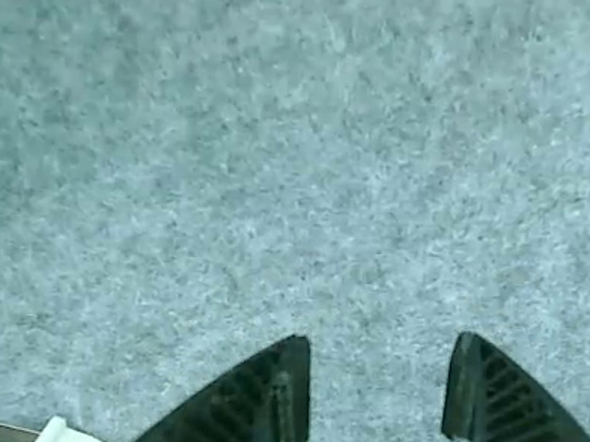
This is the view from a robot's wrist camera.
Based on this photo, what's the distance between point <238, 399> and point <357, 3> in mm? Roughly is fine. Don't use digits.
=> Ninety-eight millimetres
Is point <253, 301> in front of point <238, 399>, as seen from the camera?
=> No
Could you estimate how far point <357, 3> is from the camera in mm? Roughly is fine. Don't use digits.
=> One hundred sixty-one millimetres
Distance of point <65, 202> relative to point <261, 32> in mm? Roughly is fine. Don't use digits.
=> Sixty-seven millimetres
